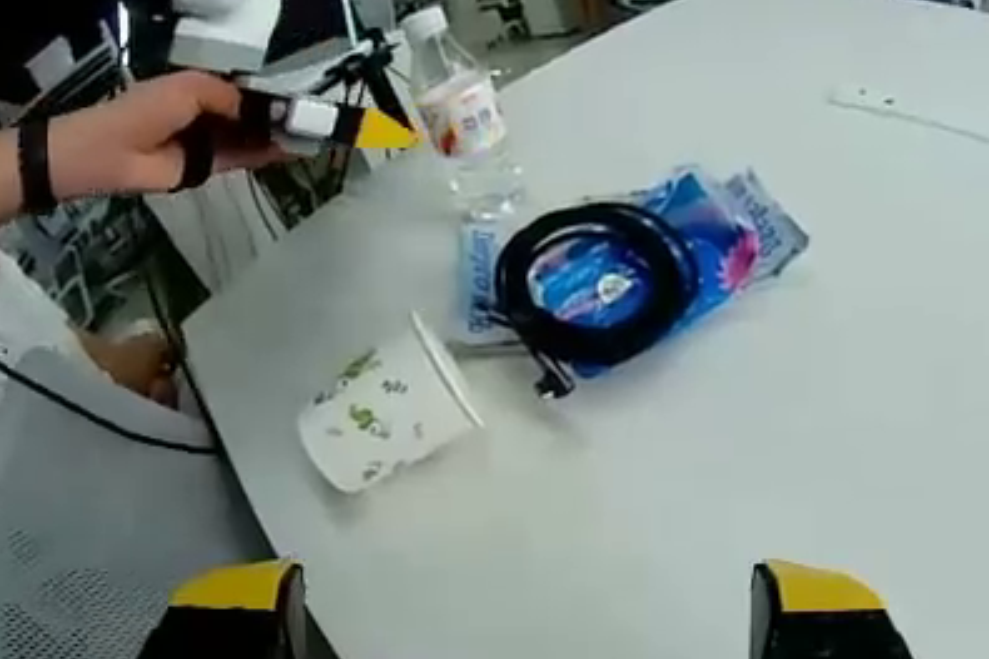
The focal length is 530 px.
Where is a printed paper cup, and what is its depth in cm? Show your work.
Location: (386, 407)
Edges: (353, 362), (412, 461)
Span in the image = sqrt((412 - 353)^2 + (461 - 362)^2) = 115 px
True span ≈ 5.5 cm
Distance from the camera = focal length * true span / span in the image = 530 * 5.5 / 115 = 25.3 cm
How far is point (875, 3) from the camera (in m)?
0.606
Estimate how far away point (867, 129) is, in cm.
35.5
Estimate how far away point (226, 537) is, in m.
0.276
